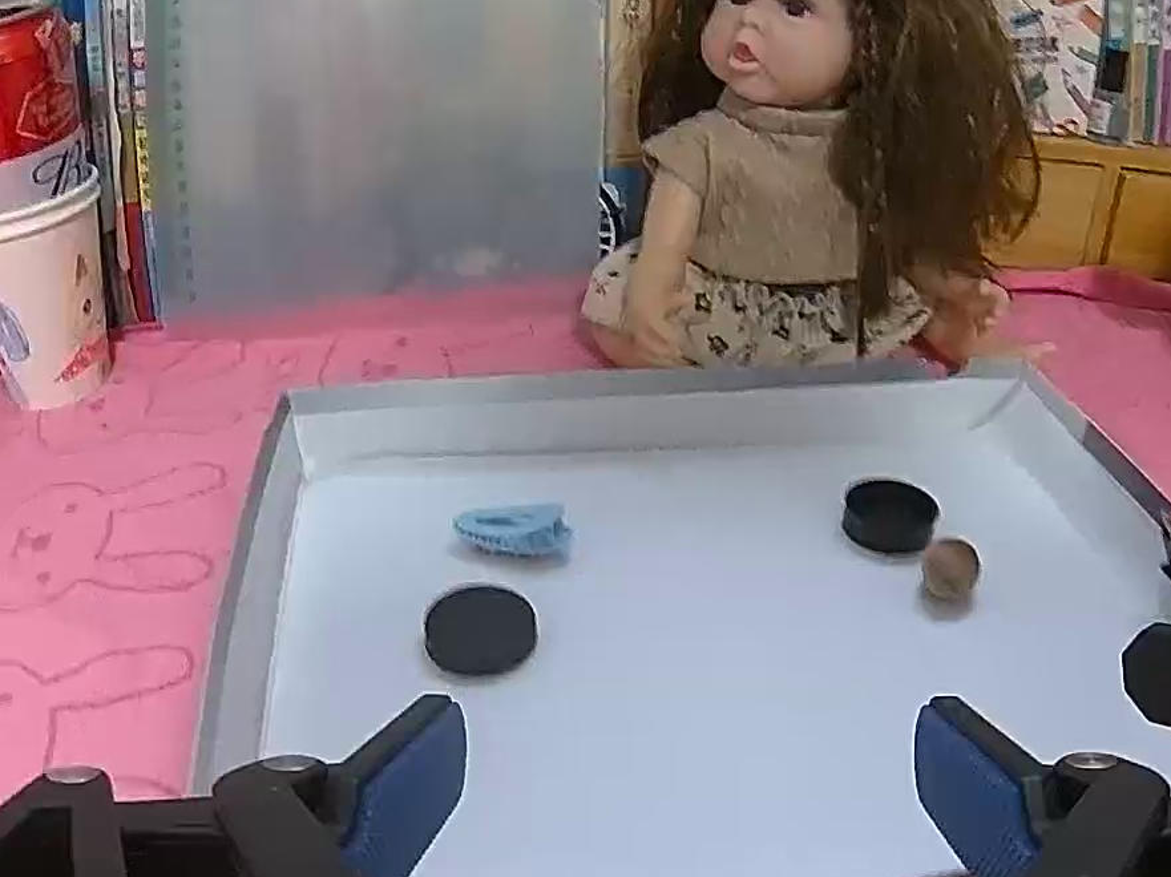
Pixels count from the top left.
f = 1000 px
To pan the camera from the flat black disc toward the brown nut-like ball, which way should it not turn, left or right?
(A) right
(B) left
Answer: (B) left
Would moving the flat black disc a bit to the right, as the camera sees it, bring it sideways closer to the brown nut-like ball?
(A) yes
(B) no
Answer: (A) yes
